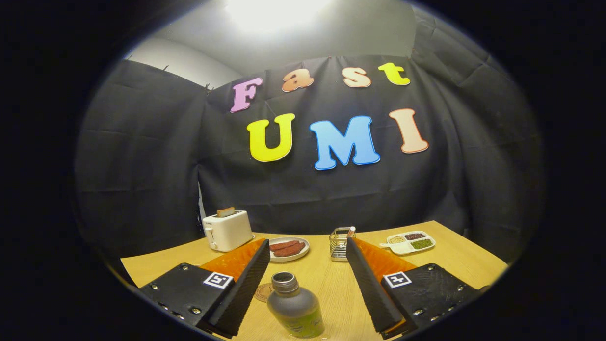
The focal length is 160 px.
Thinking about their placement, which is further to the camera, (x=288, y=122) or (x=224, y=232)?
(x=288, y=122)

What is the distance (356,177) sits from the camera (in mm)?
702

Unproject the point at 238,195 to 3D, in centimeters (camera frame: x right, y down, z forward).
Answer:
(-37.7, 16.1, 88.0)

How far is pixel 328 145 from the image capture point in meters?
0.761

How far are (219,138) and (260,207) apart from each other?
620 mm

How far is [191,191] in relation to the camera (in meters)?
0.987

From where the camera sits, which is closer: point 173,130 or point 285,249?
point 285,249

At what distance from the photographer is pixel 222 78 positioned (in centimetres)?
165.7

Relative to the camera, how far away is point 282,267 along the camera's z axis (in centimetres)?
36.5

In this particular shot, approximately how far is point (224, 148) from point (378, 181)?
923 millimetres

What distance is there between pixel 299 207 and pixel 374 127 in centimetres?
58.0

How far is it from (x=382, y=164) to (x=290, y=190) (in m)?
0.464

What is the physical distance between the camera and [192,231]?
0.882 m

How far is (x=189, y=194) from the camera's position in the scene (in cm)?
96.2

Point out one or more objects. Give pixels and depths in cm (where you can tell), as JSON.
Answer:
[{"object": "small clear bottle", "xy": [294, 305]}, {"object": "round brown coaster", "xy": [264, 292], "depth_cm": 23.8}, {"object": "wire holder", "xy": [340, 244]}, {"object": "wooden table", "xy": [326, 284], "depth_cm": 27.2}, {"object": "white toaster", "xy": [227, 230], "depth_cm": 52.2}]

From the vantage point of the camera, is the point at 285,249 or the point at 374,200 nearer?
the point at 285,249

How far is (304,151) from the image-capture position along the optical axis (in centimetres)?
79.3

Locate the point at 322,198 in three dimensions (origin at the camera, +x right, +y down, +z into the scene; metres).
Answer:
(0.089, 0.152, 0.738)
